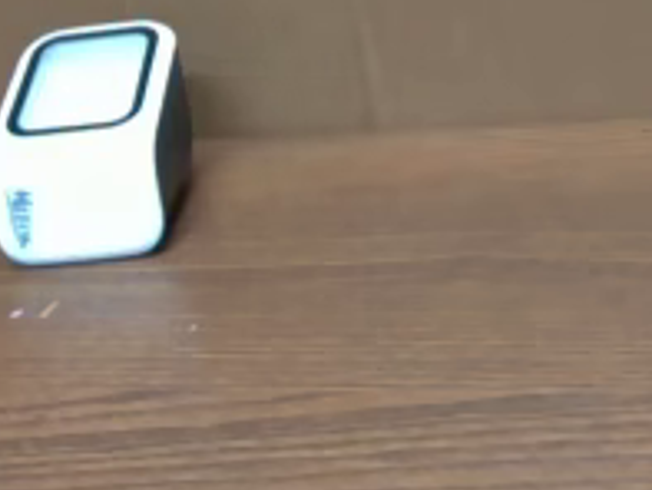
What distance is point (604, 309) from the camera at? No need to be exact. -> 45 centimeters
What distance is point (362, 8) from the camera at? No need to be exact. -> 62 centimeters
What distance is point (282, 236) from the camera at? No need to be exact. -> 56 centimeters
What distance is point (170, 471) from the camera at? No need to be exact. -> 41 centimeters
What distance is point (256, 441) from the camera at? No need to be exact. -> 42 centimeters
